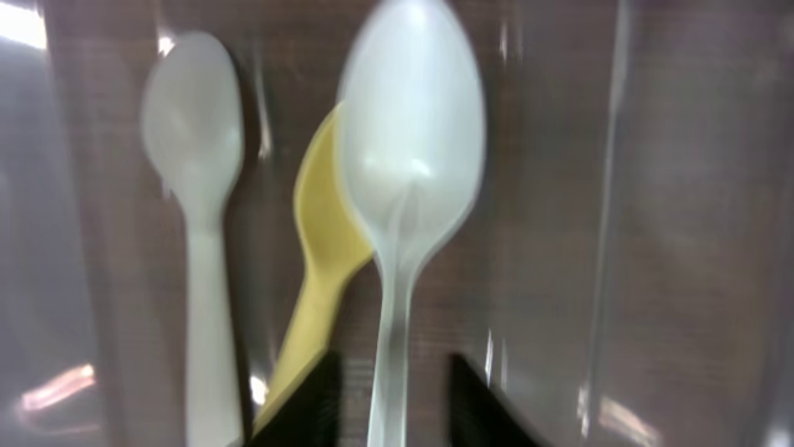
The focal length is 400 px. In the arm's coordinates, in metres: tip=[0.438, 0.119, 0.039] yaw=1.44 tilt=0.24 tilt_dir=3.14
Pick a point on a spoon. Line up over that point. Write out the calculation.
Spoon: at (191, 123)
Spot straight below the gripper: (397, 297)
Gap right in the picture: about -0.066 m
Gap up in the picture: about 0.059 m
Picture right, in the arm's axes = (cos(yaw), sin(yaw)) = (cos(1.44), sin(1.44)) = (0.130, 0.991)
Picture up, in the arm's axes = (-sin(yaw), cos(yaw)) = (-0.991, 0.130)
Move = gap right * picture right + gap up * picture up = -0.066 * (0.130, 0.991) + 0.059 * (-0.991, 0.130) = (-0.067, -0.058) m
New position = tip + move = (0.438, 0.119) + (-0.067, -0.058) = (0.371, 0.061) m
Length of the move = sqrt((-0.067)^2 + (-0.058)^2) = 0.089 m
Already lined up (within 0.02 m)? 0.089 >= 0.02, so no
